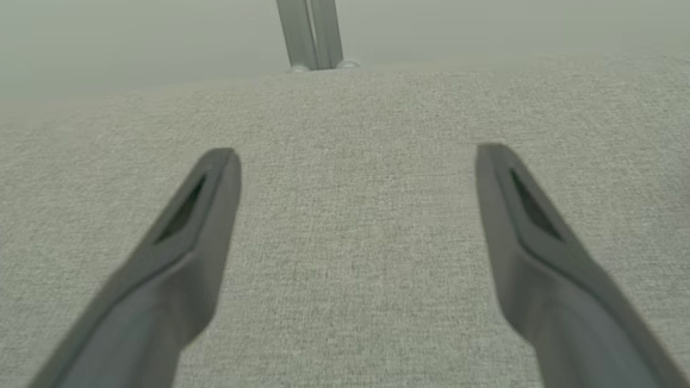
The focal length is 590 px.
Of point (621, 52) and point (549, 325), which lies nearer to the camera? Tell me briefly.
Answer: Point (549, 325), it seems.
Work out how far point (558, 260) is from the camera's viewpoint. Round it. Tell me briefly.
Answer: Looks like 8 cm.
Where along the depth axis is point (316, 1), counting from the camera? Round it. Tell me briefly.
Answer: That's 73 cm.
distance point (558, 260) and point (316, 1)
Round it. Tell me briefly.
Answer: Estimated: 70 cm.
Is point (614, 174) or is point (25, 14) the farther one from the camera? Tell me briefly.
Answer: The farther one is point (25, 14).
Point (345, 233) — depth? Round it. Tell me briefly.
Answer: Depth: 30 cm.
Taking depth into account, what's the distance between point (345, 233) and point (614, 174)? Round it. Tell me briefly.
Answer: I get 14 cm.
